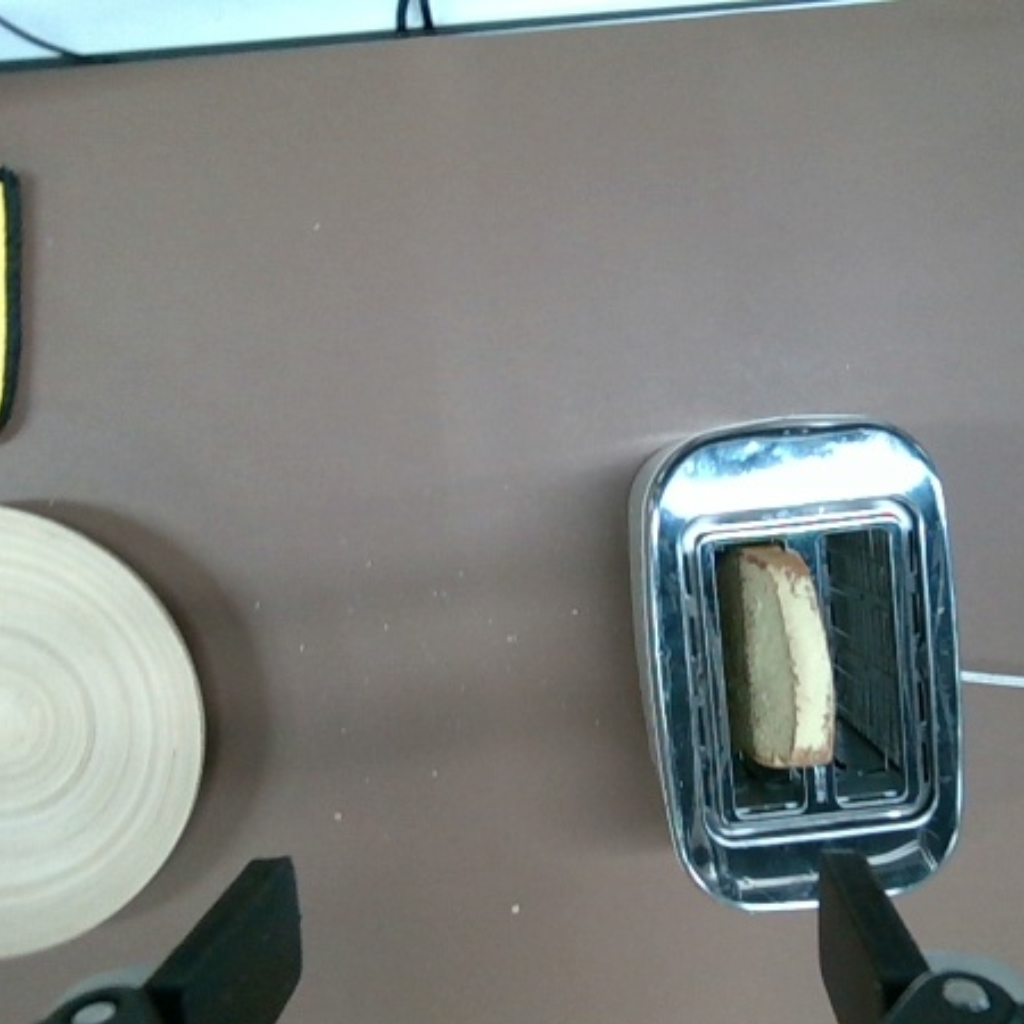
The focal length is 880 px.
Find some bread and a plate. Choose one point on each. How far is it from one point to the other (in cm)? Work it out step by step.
Bread: at (777, 649), depth ~ 41.6 cm
Plate: at (44, 699), depth ~ 59.8 cm
Gap in the image plane ~ 47.2 cm
Depth gap = 59.8 - 41.6 = 18.2 cm
Distance = sqrt(gap in the image plane**2 + depth gap**2) = sqrt(47.2**2 + 18.2**2) = 50.6 cm
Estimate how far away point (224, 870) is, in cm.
62.1
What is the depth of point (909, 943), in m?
0.118
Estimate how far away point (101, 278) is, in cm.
58.4
